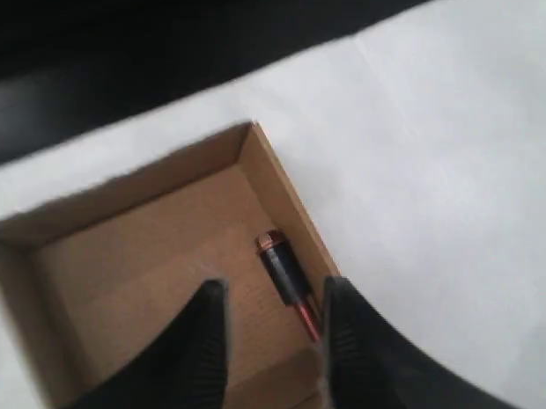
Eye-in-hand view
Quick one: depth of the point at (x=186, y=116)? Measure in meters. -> Approximately 0.269 meters.
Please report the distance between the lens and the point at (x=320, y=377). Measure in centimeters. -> Depth: 25.1 centimeters.
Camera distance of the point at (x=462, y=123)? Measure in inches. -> It's about 12.1 inches away.
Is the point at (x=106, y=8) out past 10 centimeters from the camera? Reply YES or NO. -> YES
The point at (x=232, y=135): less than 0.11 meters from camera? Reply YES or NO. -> NO
